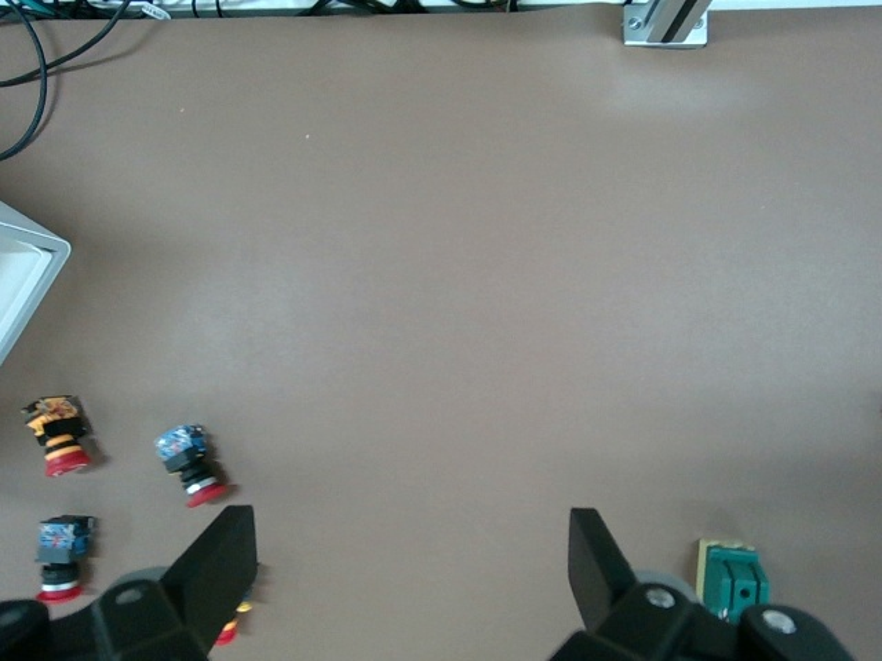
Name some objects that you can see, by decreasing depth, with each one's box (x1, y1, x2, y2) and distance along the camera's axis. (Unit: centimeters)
- white plastic bin: [0, 202, 70, 364]; 52.9 cm
- orange black toy figure: [22, 395, 90, 476]; 52.6 cm
- blue toy figure: [36, 515, 95, 603]; 52.2 cm
- blue toy figure: [154, 424, 226, 508]; 51.8 cm
- green plastic block: [696, 540, 769, 624]; 46.5 cm

